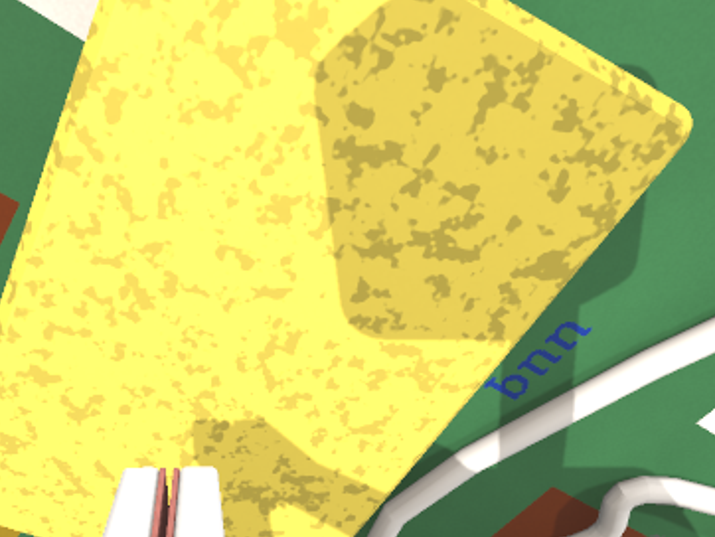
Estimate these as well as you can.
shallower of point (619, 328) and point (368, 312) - point (368, 312)
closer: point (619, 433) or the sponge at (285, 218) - the sponge at (285, 218)
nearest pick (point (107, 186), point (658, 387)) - point (107, 186)
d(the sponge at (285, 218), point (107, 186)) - 0.9 inches
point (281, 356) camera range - 4.3 inches
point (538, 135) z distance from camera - 3.9 inches
